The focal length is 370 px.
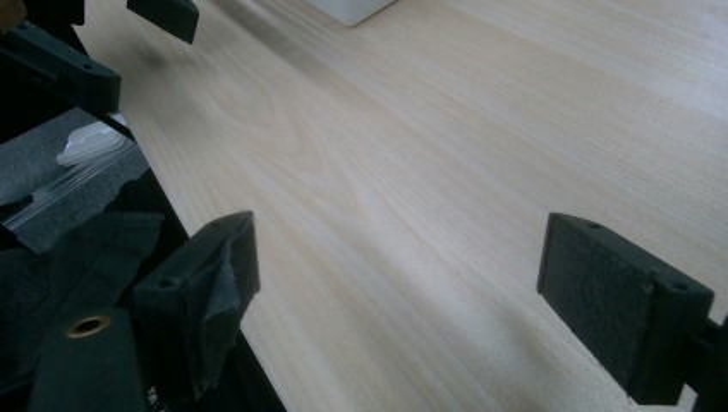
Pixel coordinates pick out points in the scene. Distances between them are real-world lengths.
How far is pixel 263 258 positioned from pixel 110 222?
0.689ft

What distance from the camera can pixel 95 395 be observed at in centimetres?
4.7

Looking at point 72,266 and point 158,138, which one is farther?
point 72,266

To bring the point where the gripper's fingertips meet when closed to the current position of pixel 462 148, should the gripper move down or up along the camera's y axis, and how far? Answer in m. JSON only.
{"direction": "up", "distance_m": 0.031}

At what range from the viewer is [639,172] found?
139 mm

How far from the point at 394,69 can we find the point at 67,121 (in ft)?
5.216

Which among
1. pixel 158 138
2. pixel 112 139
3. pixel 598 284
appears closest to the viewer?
pixel 598 284

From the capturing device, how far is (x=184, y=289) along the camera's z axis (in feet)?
0.201

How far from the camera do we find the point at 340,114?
0.190m

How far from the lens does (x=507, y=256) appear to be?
132mm

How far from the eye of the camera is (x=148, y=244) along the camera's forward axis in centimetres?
27.1

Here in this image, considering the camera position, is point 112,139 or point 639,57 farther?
point 112,139

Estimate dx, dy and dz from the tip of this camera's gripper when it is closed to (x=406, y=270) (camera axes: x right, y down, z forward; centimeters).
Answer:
(0.7, 1.7, 2.5)

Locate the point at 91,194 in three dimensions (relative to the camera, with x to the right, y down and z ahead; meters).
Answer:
(-0.812, -0.033, 1.108)

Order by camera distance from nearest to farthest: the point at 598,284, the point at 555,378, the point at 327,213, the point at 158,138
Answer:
the point at 598,284, the point at 555,378, the point at 327,213, the point at 158,138

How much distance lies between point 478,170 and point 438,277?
0.049 m

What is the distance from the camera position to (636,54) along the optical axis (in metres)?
0.170

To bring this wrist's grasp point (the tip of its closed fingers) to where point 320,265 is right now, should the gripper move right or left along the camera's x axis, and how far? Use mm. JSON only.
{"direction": "left", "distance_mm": 26}

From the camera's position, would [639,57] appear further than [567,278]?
Yes

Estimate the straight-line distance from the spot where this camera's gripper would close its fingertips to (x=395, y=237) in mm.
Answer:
34

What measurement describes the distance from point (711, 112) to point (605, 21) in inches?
2.78

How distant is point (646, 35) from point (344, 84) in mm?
147

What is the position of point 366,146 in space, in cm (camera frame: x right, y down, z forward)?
(0.2, -2.8, 17.4)

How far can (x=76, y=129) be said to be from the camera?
1.275 metres

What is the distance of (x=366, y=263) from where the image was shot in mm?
142

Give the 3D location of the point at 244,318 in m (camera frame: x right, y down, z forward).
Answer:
(-0.045, 0.043, 0.142)

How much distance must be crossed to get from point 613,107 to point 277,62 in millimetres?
178
